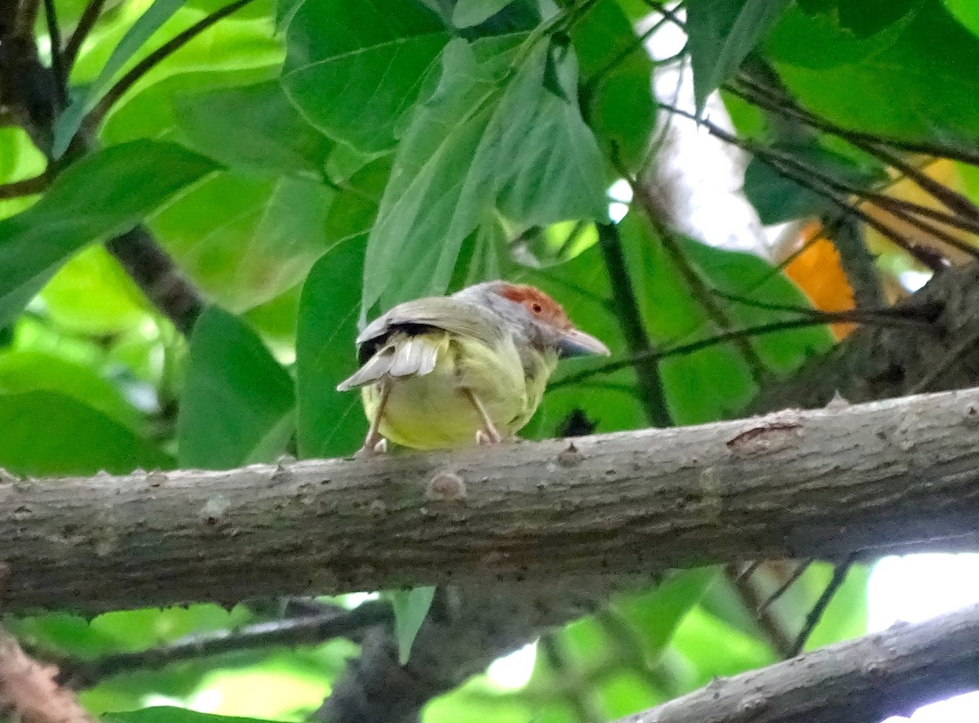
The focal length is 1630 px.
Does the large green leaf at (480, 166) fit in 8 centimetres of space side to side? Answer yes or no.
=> Yes.
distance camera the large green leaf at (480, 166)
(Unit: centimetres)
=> The depth is 43.5 centimetres.
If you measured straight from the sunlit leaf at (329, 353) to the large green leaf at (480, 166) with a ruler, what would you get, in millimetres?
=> Roughly 89 millimetres.
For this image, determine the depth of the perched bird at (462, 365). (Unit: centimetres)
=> It's roughly 42.0 centimetres from the lens.
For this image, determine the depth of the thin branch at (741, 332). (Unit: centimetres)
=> 49.8 centimetres from the camera.
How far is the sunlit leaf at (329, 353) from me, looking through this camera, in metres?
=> The depth is 0.493 metres.
